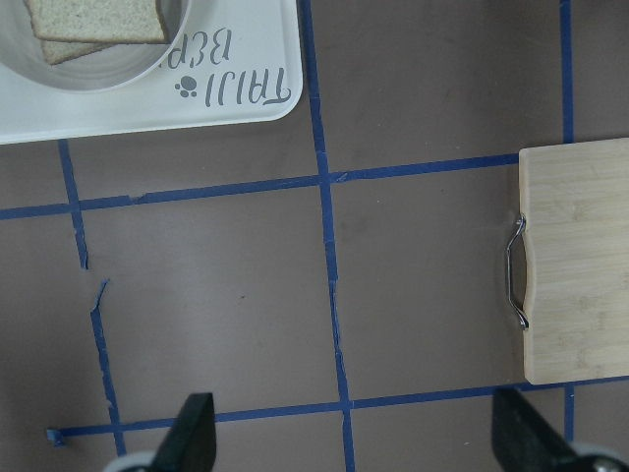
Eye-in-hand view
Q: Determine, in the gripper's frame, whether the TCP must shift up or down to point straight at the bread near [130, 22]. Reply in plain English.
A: To aim directly at the bread near [130, 22], the end effector must shift, in its own frame, up.
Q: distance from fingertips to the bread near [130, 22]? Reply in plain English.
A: Distance from the claw tips to the bread near [130, 22] is estimated at 36.9 cm.
